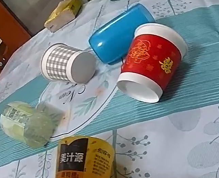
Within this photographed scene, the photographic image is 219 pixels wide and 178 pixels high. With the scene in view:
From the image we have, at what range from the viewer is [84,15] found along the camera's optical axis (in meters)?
0.771

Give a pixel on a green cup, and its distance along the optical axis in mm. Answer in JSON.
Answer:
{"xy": [30, 121], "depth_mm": 360}

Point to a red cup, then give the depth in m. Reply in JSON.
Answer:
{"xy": [153, 62], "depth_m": 0.271}

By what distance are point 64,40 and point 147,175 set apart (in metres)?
0.574

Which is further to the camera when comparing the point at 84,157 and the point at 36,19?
the point at 36,19

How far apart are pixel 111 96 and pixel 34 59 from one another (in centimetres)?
51.5

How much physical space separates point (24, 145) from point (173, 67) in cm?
35.3

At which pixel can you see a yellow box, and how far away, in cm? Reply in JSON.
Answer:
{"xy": [64, 10], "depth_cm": 78.8}

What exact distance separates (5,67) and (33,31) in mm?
230

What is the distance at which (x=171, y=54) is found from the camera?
0.280 meters

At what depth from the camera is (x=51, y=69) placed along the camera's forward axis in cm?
43.3

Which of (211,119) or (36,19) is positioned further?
(36,19)

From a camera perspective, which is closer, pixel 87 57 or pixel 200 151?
pixel 200 151

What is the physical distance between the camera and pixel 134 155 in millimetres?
263

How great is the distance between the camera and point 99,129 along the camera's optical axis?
0.331 metres

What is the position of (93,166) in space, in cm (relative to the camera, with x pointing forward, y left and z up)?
(21.9, 2.0, -8.3)

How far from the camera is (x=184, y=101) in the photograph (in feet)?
0.906

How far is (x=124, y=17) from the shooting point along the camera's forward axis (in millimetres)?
390

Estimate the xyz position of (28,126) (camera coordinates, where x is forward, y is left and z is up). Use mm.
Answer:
(358, 148, -55)

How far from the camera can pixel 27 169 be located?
0.383 m

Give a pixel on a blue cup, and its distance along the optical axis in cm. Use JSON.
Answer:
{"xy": [117, 32], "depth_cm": 38.9}

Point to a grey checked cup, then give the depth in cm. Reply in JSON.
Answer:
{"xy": [63, 61], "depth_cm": 40.8}
